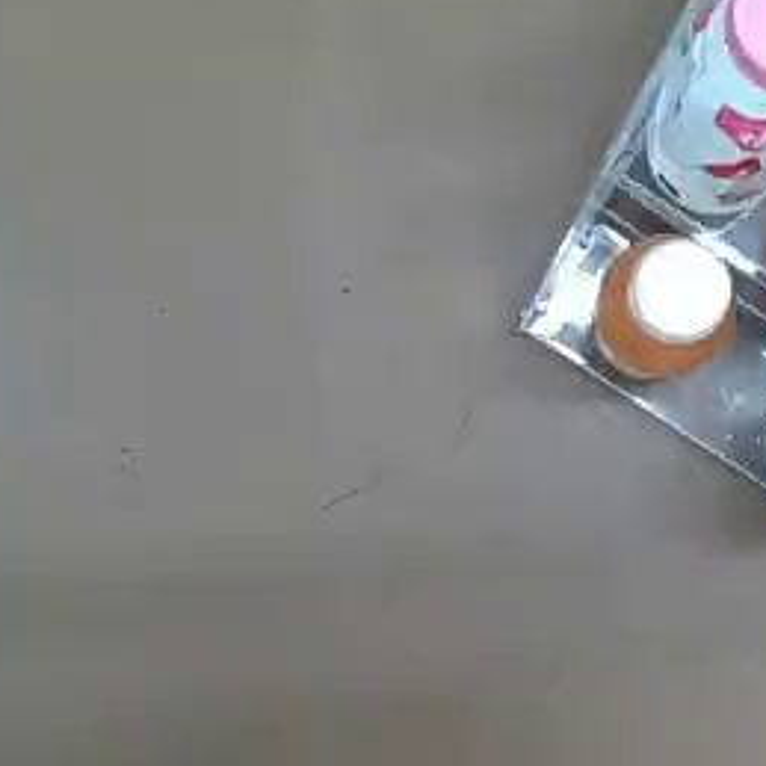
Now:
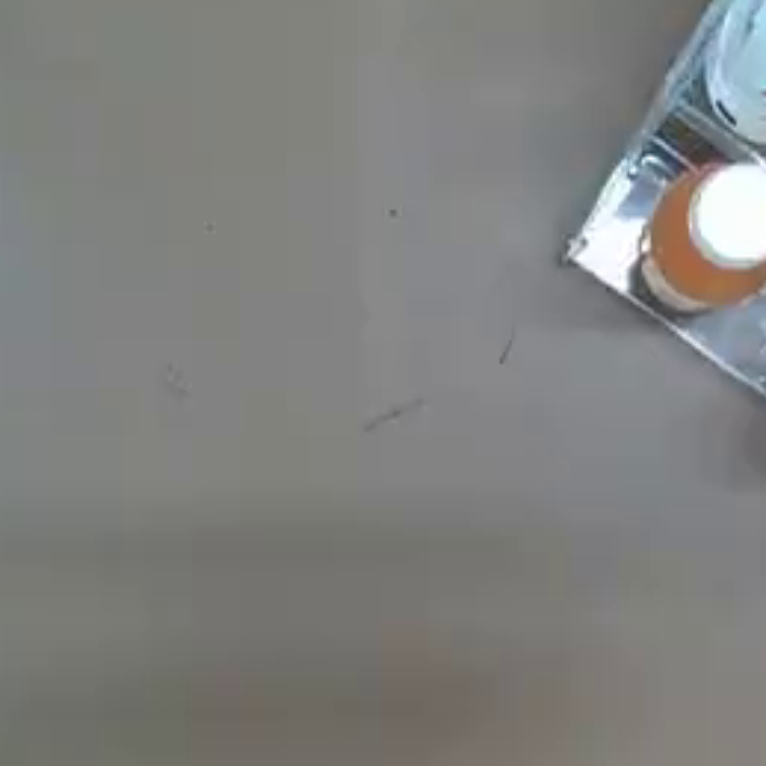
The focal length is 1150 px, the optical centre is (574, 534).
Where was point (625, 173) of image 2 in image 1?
[576, 242]
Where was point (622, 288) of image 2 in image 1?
[578, 358]
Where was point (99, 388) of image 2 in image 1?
[55, 473]
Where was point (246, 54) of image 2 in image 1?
[196, 137]
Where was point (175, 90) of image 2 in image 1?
[126, 174]
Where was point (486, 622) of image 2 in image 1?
[453, 697]
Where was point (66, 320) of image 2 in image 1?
[21, 406]
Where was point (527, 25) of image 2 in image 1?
[475, 100]
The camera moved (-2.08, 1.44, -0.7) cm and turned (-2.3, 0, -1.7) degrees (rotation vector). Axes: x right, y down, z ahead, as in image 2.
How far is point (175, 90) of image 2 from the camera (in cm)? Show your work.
Match in image 1: (126, 174)
Lens distortion: small
Without the rotation = (126, 174) rotated by (2.3, 0, 1.7) degrees = (132, 109)
Parallax in x = 132 − 175 = -43 px
Pixels from centre = 132 − 574 = -442 px
Depth = (focal length × move right − pixels from centre × move ahead) ÷ parallax = (1150 × (-2.08) − (-442) × (-0.7)) ÷ (-43) = (-2392 − 309.4) ÷ (-43) = -2701.4 ÷ (-43) = 62.8 cm
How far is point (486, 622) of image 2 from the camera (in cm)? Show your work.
Match in image 1: (453, 697)
Lens distortion: small
Without the rotation = (453, 697) rotated by (2.3, 0, 1.7) degrees = (450, 647)
Parallax in x = 450 − 486 = -36 px
Pixels from centre = 450 − 574 = -124 px
Depth = (focal length × move right − pixels from centre × move ahead) ÷ parallax = (1150 × (-2.08) − (-124) × (-0.7)) ÷ (-36) = (-2392 − 86.8) ÷ (-36) = -2478.8 ÷ (-36) = 68.9 cm
